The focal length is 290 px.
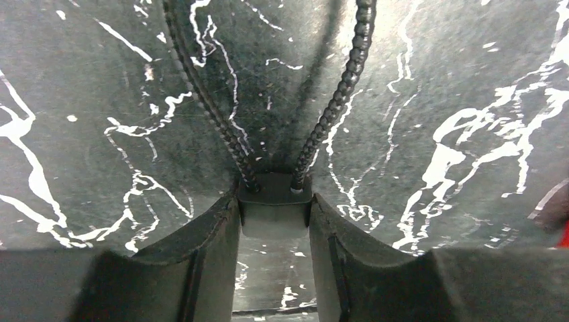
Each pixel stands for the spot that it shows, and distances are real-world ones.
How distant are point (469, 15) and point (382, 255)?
0.088 m

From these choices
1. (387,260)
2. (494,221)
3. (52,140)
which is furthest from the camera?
(494,221)

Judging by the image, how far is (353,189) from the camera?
156 mm

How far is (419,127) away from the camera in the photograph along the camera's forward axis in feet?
0.428

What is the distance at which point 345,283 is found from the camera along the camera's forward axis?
0.215 feet

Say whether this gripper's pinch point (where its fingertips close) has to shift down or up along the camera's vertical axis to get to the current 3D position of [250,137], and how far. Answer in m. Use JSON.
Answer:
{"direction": "up", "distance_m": 0.029}

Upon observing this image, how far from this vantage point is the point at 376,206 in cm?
17.0

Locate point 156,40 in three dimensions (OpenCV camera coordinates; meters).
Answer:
(-0.040, -0.040, 0.094)

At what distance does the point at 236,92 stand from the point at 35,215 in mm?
126

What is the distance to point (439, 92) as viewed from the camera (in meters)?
0.119

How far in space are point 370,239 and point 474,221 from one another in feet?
0.482

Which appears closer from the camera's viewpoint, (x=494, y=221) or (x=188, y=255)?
(x=188, y=255)

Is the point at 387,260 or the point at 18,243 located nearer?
the point at 387,260

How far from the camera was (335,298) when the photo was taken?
7.3cm

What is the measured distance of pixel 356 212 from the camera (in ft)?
0.562

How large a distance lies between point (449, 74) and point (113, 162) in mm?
146

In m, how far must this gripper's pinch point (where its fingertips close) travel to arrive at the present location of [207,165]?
0.038

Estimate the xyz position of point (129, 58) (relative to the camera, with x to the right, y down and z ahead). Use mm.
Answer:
(-51, -36, 97)

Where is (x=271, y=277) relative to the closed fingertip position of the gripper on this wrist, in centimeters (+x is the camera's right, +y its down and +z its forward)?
(-0.4, 6.8, 7.0)

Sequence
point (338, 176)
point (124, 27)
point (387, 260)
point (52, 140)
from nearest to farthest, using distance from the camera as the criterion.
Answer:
1. point (387, 260)
2. point (124, 27)
3. point (52, 140)
4. point (338, 176)

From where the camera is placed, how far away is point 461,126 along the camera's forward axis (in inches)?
5.23

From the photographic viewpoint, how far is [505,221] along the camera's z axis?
19.5 cm

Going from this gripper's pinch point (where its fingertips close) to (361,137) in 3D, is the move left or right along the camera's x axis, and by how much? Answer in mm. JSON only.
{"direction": "right", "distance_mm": 40}

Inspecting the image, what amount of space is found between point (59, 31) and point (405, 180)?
0.160m

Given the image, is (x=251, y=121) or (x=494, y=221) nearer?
(x=251, y=121)

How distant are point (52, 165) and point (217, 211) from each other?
0.078m

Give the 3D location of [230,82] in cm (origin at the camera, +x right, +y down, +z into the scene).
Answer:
(-1.8, -3.0, 10.7)
